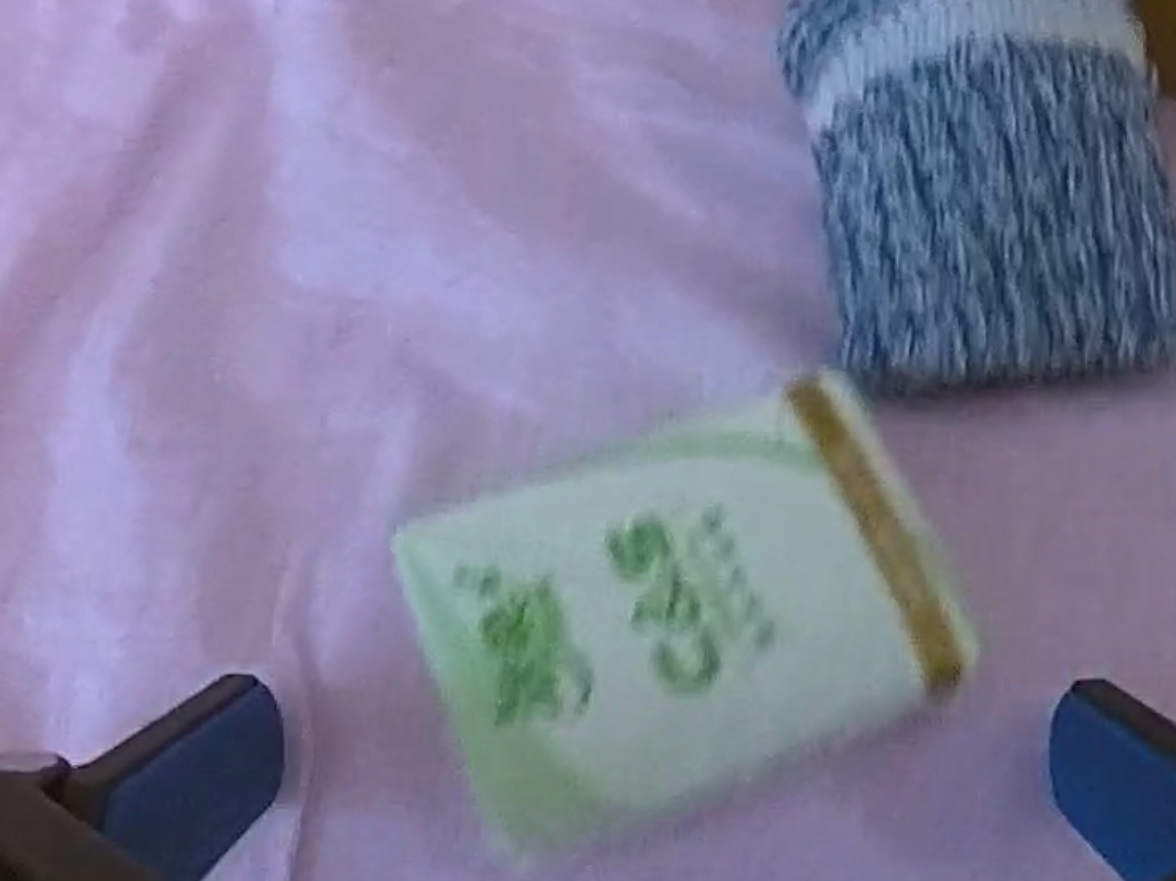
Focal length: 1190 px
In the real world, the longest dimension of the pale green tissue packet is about 6 cm.
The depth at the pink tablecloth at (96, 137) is 20 cm.
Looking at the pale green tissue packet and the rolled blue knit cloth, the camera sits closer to the pale green tissue packet.
